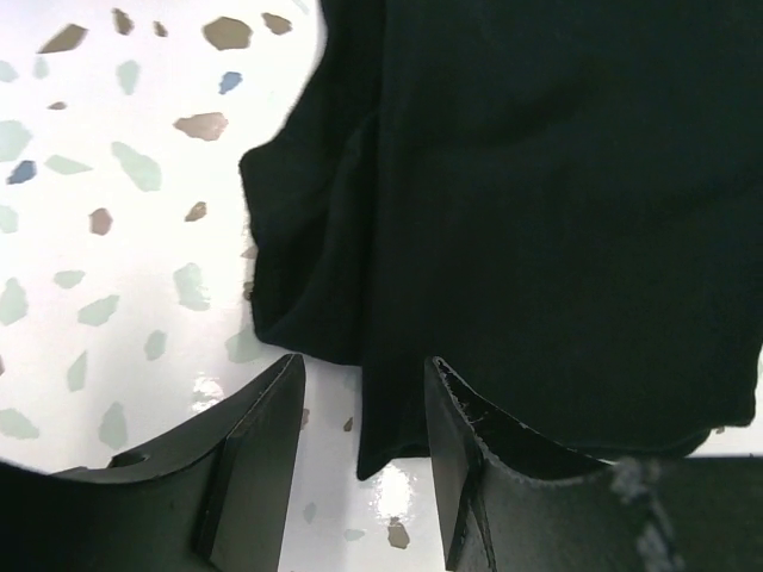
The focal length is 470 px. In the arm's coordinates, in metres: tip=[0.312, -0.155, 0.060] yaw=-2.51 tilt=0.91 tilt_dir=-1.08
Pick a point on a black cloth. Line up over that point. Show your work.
Black cloth: at (509, 190)
Spot straight below the gripper: (355, 359)
Gap right in the image: about 0.055 m
Gap up in the image: about 0.064 m
Image right, in the arm's axes = (cos(yaw), sin(yaw)) = (cos(-2.51), sin(-2.51)) = (-0.807, -0.590)
Image up, in the arm's axes = (-sin(yaw), cos(yaw)) = (0.590, -0.807)
Move = gap right * image right + gap up * image up = 0.055 * (-0.807, -0.590) + 0.064 * (0.590, -0.807) = (-0.007, -0.084) m
Target = tip + move = (0.312, -0.155) + (-0.007, -0.084) = (0.305, -0.239) m
Length of the move = sqrt((-0.007)^2 + (-0.084)^2) = 0.084 m
Lined up before the move (within 0.02 m)? 0.084 >= 0.02, so no
